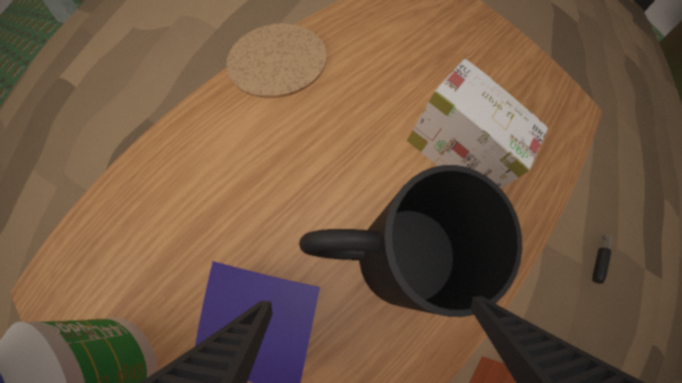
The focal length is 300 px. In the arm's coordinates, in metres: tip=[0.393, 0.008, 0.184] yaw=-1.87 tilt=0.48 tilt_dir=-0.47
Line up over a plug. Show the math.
Plug: pixel (602, 260)
Where the gripper would land: (348, 298)
Offset right in the image ≈ 0.229 m
Offset up in the image ≈ 0.011 m
Image right, in the arm's axes = (cos(yaw), sin(yaw)) = (cos(-1.87), sin(-1.87)) = (-0.295, -0.956)
Image up, in the arm's axes = (-sin(yaw), cos(yaw)) = (0.956, -0.295)
Move = offset right · image right + offset up · image up = 0.229 · (-0.295, -0.956) + 0.011 · (0.956, -0.295) = (-0.057, -0.222) m
New position = tip + move = (0.393, 0.008) + (-0.057, -0.222) = (0.336, -0.214) m
Distance to move = √((-0.057)² + (-0.222)²) = 0.229 m
Lined up before moving (within 0.02 m)? 0.229 ≥ 0.02, so no
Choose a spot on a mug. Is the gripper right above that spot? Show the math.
Mug: pixel (434, 243)
Where the gripper would land: (348, 298)
Offset right in the image ≈ 0.059 m
Offset up in the image ≈ 0.037 m
Image right, in the arm's axes = (cos(yaw), sin(yaw)) = (cos(-1.87), sin(-1.87)) = (-0.295, -0.956)
Image up, in the arm's axes = (-sin(yaw), cos(yaw)) = (0.956, -0.295)
Move = offset right · image right + offset up · image up = 0.059 · (-0.295, -0.956) + 0.037 · (0.956, -0.295) = (0.018, -0.067) m
New position = tip + move = (0.393, 0.008) + (0.018, -0.067) = (0.411, -0.059) m
Distance to move = √(0.018² + (-0.067)²) = 0.069 m
Lined up (within 0.02 m)? 0.069 ≥ 0.02, so no
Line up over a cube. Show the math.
Cube: pixel (283, 326)
Where the gripper would land: (348, 298)
Offset right in the image ≈ -0.035 m
Offset up in the image ≈ -0.011 m
Image right, in the arm's axes = (cos(yaw), sin(yaw)) = (cos(-1.87), sin(-1.87)) = (-0.295, -0.956)
Image up, in the arm's axes = (-sin(yaw), cos(yaw)) = (0.956, -0.295)
Move = offset right · image right + offset up · image up = -0.035 · (-0.295, -0.956) + (-0.011) · (0.956, -0.295) = (0.000, 0.037) m
New position = tip + move = (0.393, 0.008) + (0.000, 0.037) = (0.393, 0.045) m
Distance to move = √(0.000² + 0.037²) = 0.037 m
Lined up before moving (within 0.02 m)? 0.037 ≥ 0.02, so no
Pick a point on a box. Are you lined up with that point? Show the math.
Box: pixel (478, 127)
Where the gripper would land: (348, 298)
Offset right in the image ≈ 0.069 m
Offset up in the image ≈ 0.094 m
Image right, in the arm's axes = (cos(yaw), sin(yaw)) = (cos(-1.87), sin(-1.87)) = (-0.295, -0.956)
Image up, in the arm's axes = (-sin(yaw), cos(yaw)) = (0.956, -0.295)
Move = offset right · image right + offset up · image up = 0.069 · (-0.295, -0.956) + 0.094 · (0.956, -0.295) = (0.070, -0.094) m
New position = tip + move = (0.393, 0.008) + (0.070, -0.094) = (0.463, -0.086) m
Distance to move = √(0.070² + (-0.094)²) = 0.117 m
Lined up (within 0.02 m)? 0.117 ≥ 0.02, so no
